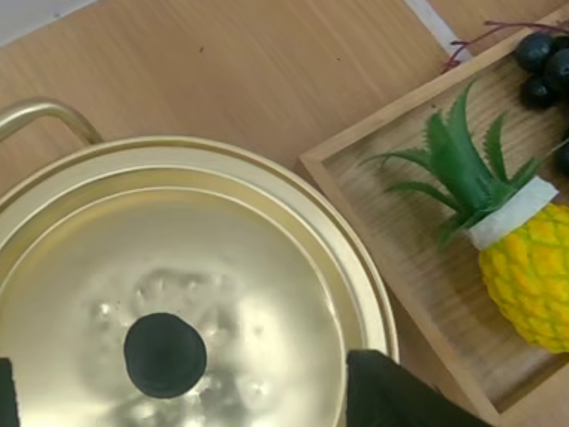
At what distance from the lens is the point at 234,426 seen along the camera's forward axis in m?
0.20

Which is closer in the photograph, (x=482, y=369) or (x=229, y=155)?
(x=229, y=155)

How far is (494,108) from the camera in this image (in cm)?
33.6

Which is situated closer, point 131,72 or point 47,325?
point 47,325

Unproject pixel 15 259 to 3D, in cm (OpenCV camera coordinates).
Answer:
(-10.0, 1.7, 21.1)

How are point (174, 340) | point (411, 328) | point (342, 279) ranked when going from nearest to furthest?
point (174, 340), point (342, 279), point (411, 328)

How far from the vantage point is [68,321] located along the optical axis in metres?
0.21

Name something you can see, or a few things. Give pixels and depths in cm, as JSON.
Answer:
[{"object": "pineapple", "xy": [545, 271], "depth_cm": 25.0}, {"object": "black knob", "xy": [163, 354], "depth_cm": 18.0}]

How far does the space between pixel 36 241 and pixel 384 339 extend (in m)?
0.14

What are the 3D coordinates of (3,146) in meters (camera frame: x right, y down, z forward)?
(-0.148, -0.035, 0.299)

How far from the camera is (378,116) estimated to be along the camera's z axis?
1.008ft

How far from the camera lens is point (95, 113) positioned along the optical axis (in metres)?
0.31

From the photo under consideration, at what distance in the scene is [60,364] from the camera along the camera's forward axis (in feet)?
0.66

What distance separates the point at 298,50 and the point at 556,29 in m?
0.14

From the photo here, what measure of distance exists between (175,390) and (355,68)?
22.4 cm

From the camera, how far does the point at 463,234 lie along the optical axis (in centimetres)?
30.9

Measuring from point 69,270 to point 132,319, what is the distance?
0.03 m

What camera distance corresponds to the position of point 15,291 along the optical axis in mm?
210
